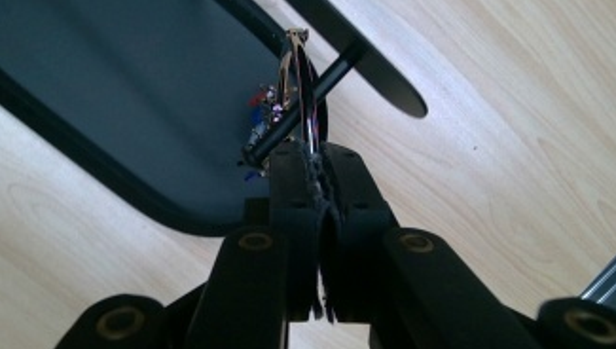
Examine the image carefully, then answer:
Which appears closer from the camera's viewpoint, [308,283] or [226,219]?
[308,283]

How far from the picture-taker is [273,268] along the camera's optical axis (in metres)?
0.067

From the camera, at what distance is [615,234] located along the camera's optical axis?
0.362m

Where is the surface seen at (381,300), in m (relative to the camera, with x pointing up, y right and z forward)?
(-0.023, 0.013, 0.076)

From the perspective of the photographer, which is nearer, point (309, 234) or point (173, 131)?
point (309, 234)

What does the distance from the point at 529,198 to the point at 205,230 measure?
25.9 centimetres

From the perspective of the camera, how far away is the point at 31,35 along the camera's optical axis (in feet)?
0.875

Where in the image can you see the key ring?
(300, 78)

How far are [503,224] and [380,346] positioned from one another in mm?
305

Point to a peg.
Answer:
(336, 69)

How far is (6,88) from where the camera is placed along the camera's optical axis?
27.0 centimetres

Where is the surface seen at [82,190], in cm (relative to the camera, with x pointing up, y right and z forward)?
(-1.2, -16.5, 29.0)

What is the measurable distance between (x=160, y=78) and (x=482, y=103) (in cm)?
24.3

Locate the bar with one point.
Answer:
(332, 33)

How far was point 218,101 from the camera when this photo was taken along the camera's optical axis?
0.292 m

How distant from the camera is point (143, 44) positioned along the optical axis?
27.8cm

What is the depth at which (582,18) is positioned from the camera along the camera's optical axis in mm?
326

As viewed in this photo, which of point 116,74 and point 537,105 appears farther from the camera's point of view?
point 537,105

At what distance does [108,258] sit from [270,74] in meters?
0.182

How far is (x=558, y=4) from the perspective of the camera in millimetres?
321
